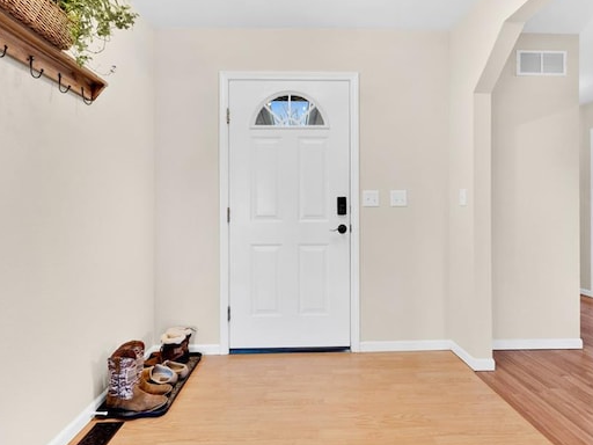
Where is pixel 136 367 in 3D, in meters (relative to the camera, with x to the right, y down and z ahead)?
(-0.80, 0.73, 2.05)

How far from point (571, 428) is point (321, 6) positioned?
8.90 ft

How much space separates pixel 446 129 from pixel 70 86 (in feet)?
7.71

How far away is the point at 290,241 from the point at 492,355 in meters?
1.64

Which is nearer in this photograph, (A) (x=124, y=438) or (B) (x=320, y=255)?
(A) (x=124, y=438)

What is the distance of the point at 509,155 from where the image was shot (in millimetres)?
2888

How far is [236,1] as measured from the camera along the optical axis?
2.57 meters

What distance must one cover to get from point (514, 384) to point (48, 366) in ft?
7.81

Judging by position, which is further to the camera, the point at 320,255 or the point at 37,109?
the point at 320,255

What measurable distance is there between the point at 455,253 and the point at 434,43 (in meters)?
1.53

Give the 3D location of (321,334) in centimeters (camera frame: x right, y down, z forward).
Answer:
(18, 82, 290)

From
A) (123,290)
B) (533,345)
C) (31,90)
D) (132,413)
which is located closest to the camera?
(31,90)

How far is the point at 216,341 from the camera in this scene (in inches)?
115

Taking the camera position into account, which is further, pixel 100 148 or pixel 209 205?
pixel 209 205

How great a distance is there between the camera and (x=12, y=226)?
147 cm

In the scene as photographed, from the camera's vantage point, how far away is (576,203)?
2.88 m

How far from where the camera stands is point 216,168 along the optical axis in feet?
9.58

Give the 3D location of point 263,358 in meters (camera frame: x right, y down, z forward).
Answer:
(-0.23, 0.95, 2.80)

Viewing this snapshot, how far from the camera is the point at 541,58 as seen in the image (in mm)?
2902

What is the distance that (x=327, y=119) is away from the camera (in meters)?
2.91

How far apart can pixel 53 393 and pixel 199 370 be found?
1005 mm

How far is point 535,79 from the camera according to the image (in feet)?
9.50

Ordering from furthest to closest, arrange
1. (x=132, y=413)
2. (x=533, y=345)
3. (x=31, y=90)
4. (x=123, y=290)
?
(x=533, y=345) → (x=123, y=290) → (x=132, y=413) → (x=31, y=90)
